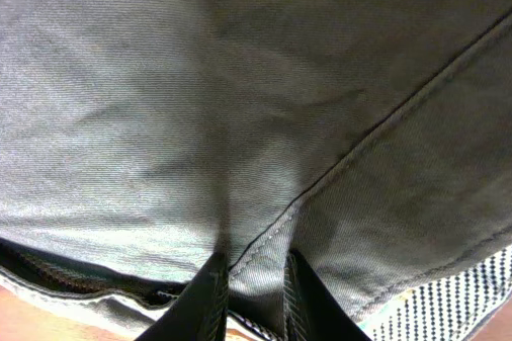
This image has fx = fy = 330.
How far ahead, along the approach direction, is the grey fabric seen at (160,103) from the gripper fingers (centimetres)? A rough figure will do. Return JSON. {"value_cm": 2}
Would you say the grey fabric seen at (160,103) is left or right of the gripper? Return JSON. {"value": "left"}
